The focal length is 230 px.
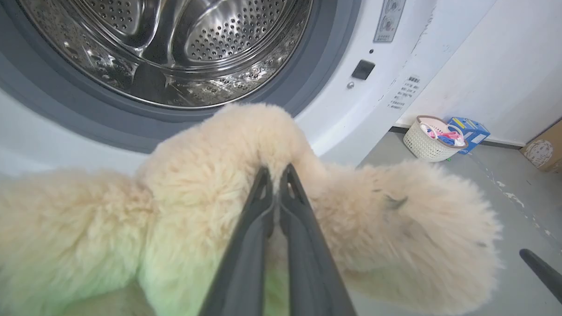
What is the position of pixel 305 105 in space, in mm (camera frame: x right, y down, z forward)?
(30, -68, 294)

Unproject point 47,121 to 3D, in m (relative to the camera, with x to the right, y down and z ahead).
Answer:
(-0.240, -0.037, 0.224)

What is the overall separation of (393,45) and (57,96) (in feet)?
1.179

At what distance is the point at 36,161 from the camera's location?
0.249 m

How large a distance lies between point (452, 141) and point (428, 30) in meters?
1.244

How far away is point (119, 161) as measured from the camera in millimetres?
285

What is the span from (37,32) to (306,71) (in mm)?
283

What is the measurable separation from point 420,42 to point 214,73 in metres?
0.281

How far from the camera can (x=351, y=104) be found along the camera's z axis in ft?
1.025

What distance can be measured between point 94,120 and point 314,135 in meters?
0.268

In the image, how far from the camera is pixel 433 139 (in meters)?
1.140

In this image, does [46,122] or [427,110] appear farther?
[427,110]

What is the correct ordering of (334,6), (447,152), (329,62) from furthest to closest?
(447,152), (329,62), (334,6)

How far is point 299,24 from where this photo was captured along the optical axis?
0.877 ft

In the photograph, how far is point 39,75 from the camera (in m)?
0.204

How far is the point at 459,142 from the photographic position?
1224 millimetres

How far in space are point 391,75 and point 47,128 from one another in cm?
38.9

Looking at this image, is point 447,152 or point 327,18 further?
point 447,152

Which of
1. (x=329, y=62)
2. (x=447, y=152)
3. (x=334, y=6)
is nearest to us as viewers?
(x=334, y=6)

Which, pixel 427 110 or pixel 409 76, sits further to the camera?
pixel 427 110

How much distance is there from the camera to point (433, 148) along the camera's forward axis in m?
1.132

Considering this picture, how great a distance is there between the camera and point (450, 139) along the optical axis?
3.948ft

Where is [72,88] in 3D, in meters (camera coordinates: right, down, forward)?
(-0.228, -0.076, 0.239)
